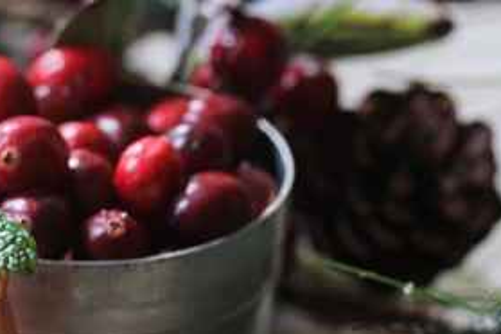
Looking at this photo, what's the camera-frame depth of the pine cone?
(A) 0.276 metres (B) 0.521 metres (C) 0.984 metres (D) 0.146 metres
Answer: B
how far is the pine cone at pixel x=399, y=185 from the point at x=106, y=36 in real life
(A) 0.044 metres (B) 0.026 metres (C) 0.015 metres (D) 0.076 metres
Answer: D
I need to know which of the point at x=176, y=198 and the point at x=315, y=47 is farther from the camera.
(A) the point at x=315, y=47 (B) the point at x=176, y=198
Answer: A
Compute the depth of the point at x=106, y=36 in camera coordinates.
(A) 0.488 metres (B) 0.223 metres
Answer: A
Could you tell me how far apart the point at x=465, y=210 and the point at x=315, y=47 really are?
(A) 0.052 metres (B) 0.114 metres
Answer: A
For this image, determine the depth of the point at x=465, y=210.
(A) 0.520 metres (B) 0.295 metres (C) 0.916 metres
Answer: A
